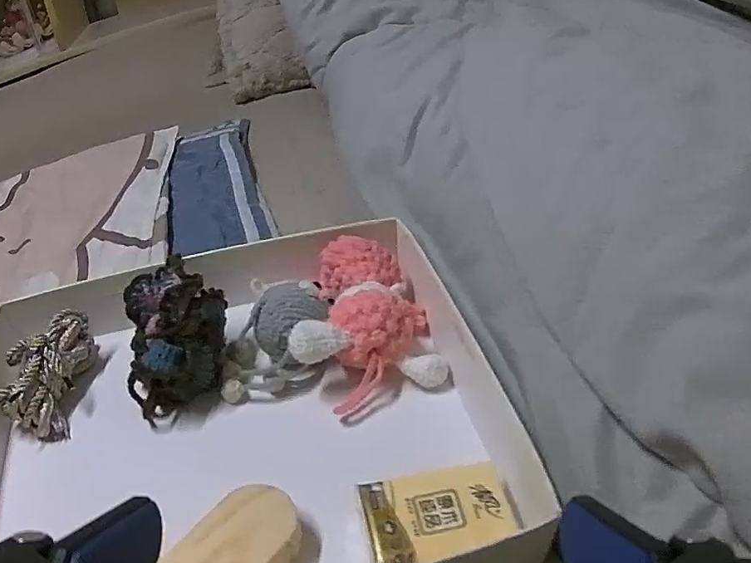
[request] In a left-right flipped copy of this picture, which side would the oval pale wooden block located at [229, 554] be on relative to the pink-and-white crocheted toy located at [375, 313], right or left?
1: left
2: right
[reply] 2
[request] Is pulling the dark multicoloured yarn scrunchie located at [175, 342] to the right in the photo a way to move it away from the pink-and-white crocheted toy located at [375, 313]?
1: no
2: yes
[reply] 1
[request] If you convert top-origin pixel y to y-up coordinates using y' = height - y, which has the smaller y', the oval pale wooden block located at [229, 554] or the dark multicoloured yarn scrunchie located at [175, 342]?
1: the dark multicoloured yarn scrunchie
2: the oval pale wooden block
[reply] 2
